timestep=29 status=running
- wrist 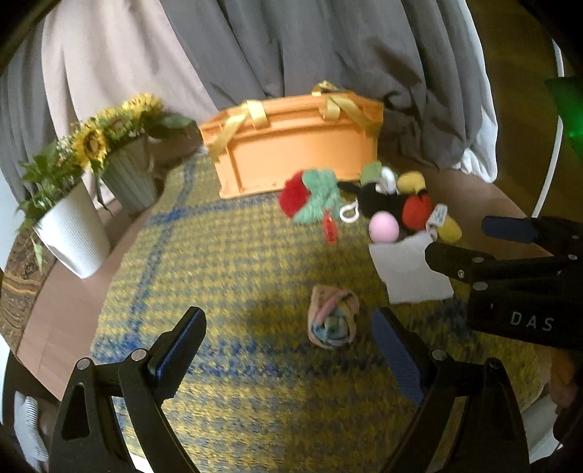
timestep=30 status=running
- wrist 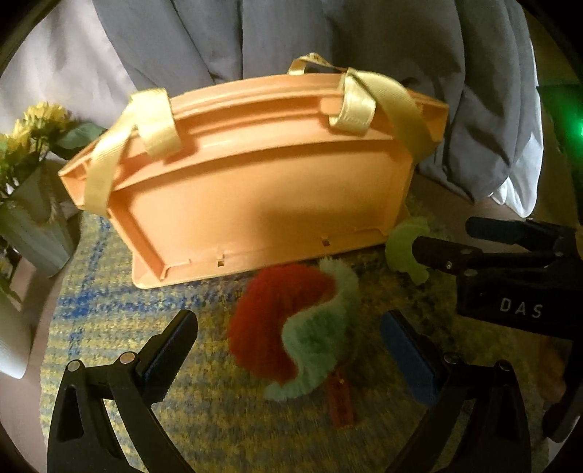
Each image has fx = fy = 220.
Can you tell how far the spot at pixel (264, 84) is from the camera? About 8.6 in
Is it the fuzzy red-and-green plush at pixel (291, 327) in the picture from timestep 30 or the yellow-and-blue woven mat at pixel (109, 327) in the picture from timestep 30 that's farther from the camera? The yellow-and-blue woven mat
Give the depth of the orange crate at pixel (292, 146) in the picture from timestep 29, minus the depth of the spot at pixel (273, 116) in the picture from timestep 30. 8.5 in
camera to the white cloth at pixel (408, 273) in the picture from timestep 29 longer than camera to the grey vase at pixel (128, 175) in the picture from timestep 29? No
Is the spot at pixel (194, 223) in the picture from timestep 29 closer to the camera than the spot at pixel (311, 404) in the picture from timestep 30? No
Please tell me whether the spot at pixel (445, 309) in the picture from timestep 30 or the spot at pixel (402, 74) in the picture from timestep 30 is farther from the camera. The spot at pixel (402, 74) in the picture from timestep 30
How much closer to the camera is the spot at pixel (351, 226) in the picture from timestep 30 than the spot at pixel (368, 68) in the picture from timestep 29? 6.9 in
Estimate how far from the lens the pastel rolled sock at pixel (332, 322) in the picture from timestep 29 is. About 6.3 in
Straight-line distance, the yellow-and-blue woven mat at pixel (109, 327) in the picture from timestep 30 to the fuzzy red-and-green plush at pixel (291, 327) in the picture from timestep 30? About 7.7 in
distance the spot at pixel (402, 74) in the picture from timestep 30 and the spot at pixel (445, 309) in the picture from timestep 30 About 13.6 in
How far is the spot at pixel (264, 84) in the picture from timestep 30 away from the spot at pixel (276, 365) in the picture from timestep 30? About 11.1 in
